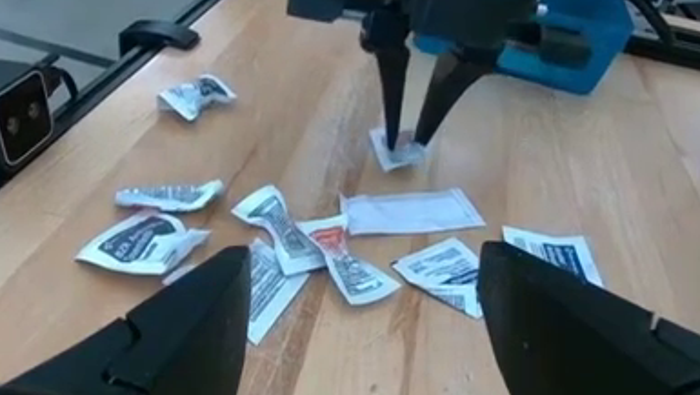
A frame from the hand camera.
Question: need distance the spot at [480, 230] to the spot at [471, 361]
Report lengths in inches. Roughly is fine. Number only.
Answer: 4

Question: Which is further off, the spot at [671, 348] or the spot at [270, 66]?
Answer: spot at [270, 66]

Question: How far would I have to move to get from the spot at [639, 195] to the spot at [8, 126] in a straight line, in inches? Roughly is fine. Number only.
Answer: 16

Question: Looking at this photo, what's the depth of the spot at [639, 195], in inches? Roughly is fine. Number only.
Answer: 17

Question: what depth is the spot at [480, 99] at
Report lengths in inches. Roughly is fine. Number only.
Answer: 20

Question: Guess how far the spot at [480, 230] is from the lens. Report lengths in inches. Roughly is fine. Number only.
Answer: 14

